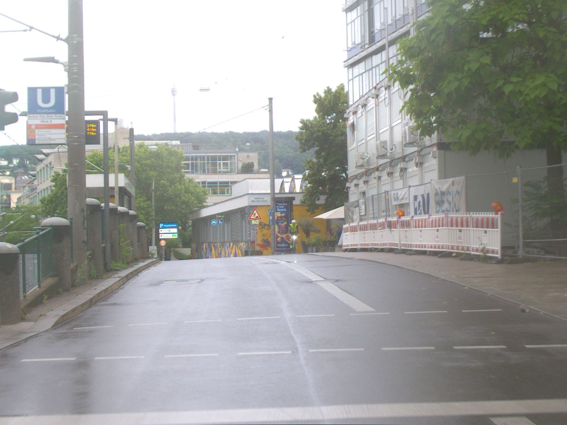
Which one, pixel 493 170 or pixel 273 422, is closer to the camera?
pixel 273 422

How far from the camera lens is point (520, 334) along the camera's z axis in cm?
1296

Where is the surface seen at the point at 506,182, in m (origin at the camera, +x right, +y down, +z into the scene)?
(6.00, -0.80, 32.65)

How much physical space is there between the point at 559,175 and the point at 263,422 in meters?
25.7

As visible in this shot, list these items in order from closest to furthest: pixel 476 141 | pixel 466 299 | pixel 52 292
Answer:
pixel 466 299 < pixel 52 292 < pixel 476 141

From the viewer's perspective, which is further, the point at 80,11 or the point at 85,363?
the point at 80,11

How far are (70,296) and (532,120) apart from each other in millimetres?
11901

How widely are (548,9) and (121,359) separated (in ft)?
65.6

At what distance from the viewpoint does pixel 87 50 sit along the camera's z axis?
76.6 ft

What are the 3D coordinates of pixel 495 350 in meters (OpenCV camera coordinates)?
(2.06, 1.33, 11.77)

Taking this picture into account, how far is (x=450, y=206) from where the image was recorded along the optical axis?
31875mm

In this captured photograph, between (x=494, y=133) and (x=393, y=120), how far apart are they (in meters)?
14.4

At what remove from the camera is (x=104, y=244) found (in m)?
25.7

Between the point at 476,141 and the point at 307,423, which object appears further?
the point at 476,141

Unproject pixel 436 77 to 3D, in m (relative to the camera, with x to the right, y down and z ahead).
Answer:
(3.47, -3.04, 27.47)

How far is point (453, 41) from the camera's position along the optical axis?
26.4 m

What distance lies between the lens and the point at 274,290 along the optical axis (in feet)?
67.6

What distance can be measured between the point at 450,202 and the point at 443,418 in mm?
23783

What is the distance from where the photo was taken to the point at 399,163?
39766 mm

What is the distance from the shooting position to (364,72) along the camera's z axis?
75.0m

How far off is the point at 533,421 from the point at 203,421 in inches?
87.6

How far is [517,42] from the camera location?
29.7 metres

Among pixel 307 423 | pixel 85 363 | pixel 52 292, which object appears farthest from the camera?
pixel 52 292
